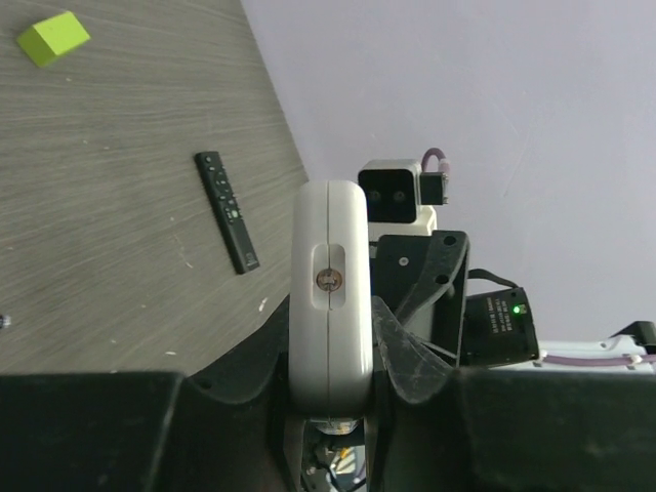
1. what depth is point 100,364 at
Approximately 34.7 centimeters
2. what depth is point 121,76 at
Approximately 45.5 centimeters
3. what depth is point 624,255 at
Approximately 70.5 centimeters
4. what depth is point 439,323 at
Approximately 25.5 centimeters
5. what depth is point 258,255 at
Approximately 59.1 centimeters
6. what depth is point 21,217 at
Approximately 32.4 centimeters
